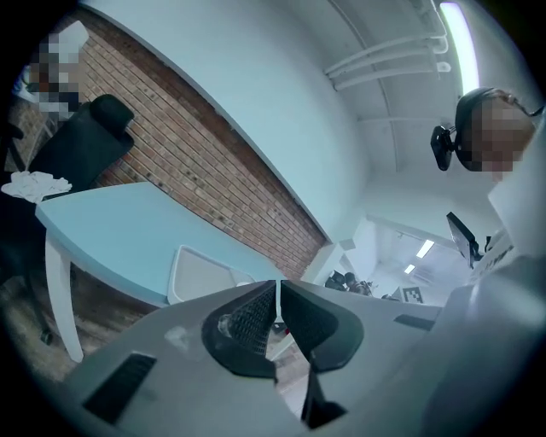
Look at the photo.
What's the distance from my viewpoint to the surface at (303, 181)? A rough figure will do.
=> approximately 122 cm
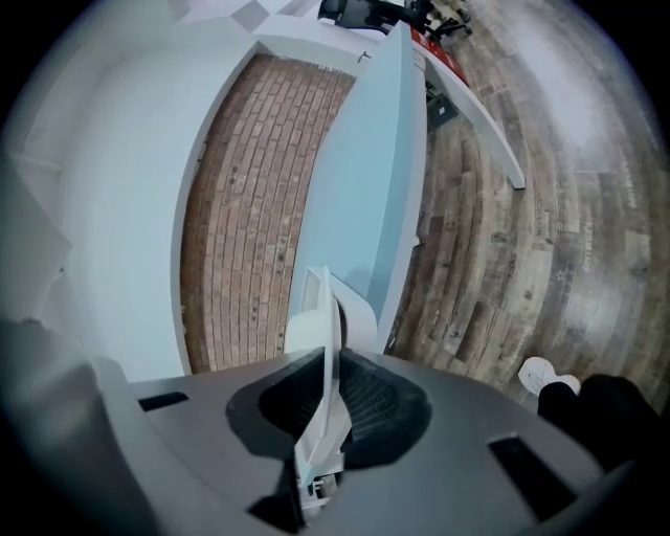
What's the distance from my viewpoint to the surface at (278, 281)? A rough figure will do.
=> approximately 93 cm
